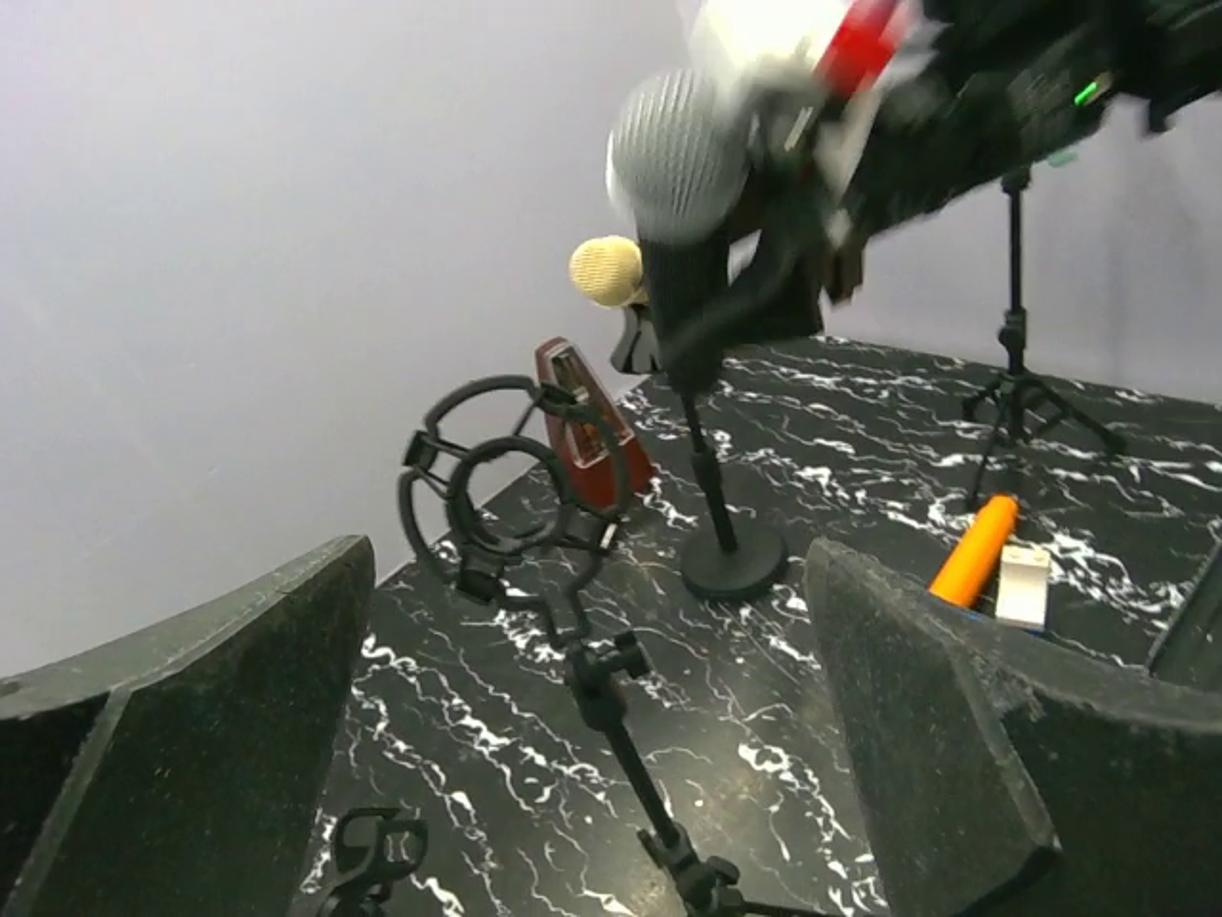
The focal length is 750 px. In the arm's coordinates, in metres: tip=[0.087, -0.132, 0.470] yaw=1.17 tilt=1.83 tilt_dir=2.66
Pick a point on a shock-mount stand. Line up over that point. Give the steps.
Shock-mount stand: pixel (707, 883)
Going straight down, the gripper lands: below the picture
Gap right in the picture ≈ -0.032 m
Gap up in the picture ≈ 0.090 m
Picture right, in the arm's axes = (cos(yaw), sin(yaw)) = (cos(1.17), sin(1.17)) = (0.390, 0.921)
Picture up, in the arm's axes = (-sin(yaw), cos(yaw)) = (-0.921, 0.390)
Move = gap right × picture right + gap up × picture up = -0.032 × (0.390, 0.921) + 0.090 × (-0.921, 0.390) = (-0.095, 0.006) m
Goal = tip + move = (0.087, -0.132) + (-0.095, 0.006) = (-0.008, -0.126) m
Distance to move = √((-0.095)² + 0.006²) = 0.095 m
Lined up already (within 0.02 m)? 0.095 ≥ 0.02, so no
